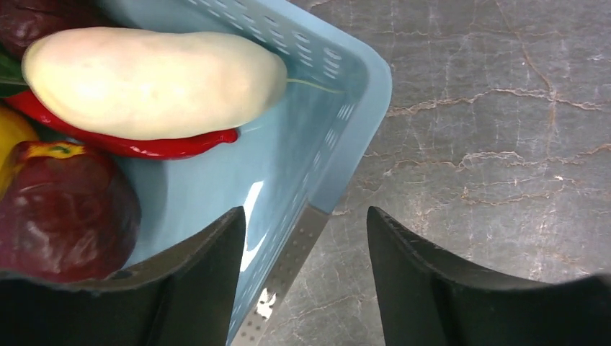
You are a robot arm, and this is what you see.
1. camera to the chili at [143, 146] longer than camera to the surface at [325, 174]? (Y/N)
Y.
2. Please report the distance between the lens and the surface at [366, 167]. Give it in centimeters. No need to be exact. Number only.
21
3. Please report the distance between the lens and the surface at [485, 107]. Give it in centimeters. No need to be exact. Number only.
20
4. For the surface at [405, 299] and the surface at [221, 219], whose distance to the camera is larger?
surface at [221, 219]
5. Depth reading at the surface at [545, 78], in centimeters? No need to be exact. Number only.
19
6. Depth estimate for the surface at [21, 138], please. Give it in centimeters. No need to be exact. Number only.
18
